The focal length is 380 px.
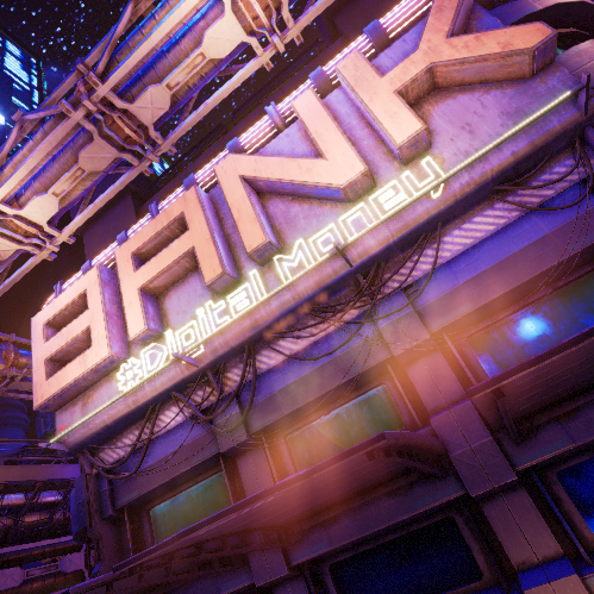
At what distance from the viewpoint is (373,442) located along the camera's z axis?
3834 millimetres

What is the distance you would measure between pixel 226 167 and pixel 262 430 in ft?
23.0

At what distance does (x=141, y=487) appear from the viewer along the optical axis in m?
10.4

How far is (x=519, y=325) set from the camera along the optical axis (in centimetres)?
802

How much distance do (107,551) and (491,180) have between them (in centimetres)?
1334

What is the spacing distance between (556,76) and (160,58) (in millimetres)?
10017

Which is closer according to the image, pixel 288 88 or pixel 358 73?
pixel 358 73

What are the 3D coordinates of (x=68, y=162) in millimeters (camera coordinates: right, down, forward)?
(-7176, -4169, 12474)

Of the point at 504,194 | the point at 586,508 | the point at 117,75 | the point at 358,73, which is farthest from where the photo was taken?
the point at 117,75

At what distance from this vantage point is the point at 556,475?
666 cm

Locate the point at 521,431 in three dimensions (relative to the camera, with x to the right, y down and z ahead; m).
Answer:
(4.02, 2.42, 6.56)

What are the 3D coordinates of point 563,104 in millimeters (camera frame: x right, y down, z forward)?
(5075, -3629, 7450)

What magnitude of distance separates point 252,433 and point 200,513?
299cm

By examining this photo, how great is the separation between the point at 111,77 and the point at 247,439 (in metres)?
10.00

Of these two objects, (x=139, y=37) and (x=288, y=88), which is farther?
(x=288, y=88)

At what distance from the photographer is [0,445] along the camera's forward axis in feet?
149

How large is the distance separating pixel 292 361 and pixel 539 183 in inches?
262

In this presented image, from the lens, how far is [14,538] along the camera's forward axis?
54.2 ft

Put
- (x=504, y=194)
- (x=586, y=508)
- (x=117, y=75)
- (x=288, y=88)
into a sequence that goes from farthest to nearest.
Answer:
(x=288, y=88), (x=117, y=75), (x=504, y=194), (x=586, y=508)

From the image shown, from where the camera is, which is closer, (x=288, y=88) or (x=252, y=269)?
(x=252, y=269)

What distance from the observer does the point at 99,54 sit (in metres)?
11.7

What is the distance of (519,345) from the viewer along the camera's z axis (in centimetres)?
787

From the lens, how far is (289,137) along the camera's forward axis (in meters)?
10.8
